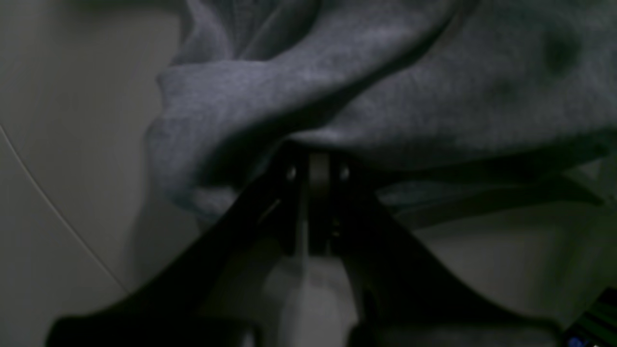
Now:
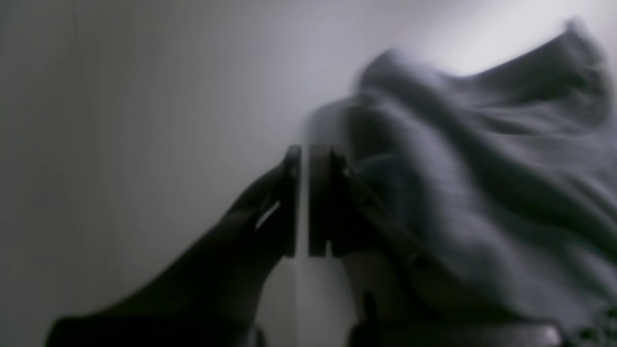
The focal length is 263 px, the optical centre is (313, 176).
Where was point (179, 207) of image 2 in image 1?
[44, 39]
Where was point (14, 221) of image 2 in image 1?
out of view
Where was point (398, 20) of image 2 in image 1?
out of view
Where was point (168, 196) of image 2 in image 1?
[26, 29]
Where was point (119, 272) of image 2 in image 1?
[12, 136]
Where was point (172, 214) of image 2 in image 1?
[40, 50]
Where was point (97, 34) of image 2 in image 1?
out of view
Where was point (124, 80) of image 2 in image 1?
out of view
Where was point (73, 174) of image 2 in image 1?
out of view
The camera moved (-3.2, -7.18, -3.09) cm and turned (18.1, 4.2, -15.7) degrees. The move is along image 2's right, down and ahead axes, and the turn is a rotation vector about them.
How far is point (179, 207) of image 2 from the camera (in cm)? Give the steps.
Match in image 1: (44, 39)
Lens distortion: too large to triangulate
Depth by eye ~ 15.1 cm
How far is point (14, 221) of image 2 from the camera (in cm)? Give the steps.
Match in image 1: out of view, so can't triangulate
Depth by eye ~ 14.0 cm
